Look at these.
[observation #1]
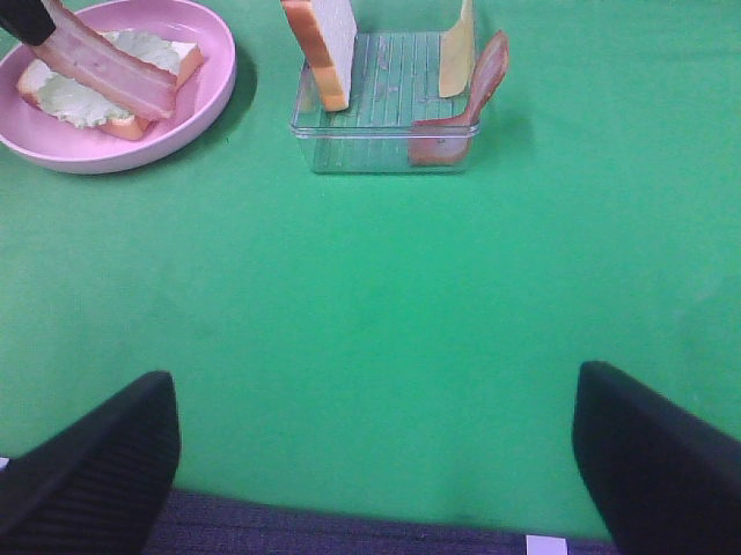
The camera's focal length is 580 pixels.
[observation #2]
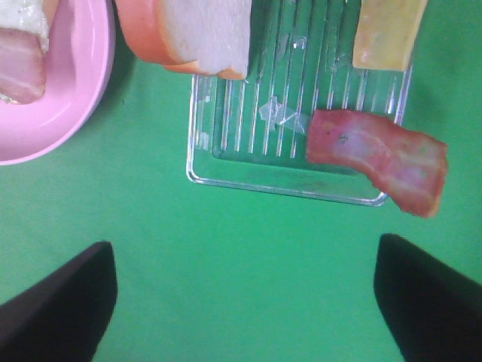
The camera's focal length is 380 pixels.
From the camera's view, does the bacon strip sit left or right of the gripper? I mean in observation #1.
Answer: Left.
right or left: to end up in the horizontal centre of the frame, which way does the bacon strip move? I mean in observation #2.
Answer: Left.
